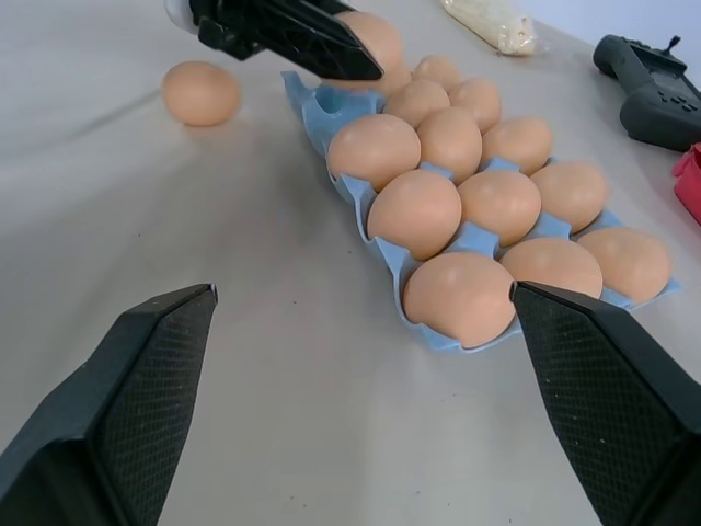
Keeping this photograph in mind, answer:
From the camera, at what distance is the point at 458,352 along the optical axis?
198 millimetres

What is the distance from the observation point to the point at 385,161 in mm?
217

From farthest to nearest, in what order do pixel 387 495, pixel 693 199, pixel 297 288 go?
pixel 693 199 → pixel 297 288 → pixel 387 495

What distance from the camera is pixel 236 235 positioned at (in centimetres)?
22.8

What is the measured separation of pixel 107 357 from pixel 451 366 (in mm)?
156

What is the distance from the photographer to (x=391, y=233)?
19.7 centimetres

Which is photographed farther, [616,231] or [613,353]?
[616,231]

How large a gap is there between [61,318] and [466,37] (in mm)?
523

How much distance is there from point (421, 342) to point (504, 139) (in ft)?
0.451

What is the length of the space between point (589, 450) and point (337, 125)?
236 mm

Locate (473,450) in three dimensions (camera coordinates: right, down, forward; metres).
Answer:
(0.049, 0.073, 0.166)

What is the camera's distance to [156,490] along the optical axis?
6.9 cm

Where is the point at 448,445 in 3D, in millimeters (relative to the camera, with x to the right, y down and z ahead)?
(40, 71, 166)

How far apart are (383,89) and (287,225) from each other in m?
0.118

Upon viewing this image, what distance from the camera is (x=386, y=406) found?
17.4cm

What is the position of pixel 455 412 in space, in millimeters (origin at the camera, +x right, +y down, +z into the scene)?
(45, 62, 176)

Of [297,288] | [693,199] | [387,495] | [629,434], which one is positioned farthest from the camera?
[693,199]

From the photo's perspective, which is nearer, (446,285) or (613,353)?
(613,353)

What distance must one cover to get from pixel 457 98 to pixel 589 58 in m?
0.379

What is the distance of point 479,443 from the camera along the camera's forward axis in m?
0.168

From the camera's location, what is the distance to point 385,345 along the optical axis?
0.195 metres

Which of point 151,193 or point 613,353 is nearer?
point 613,353

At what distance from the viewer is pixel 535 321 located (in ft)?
0.304
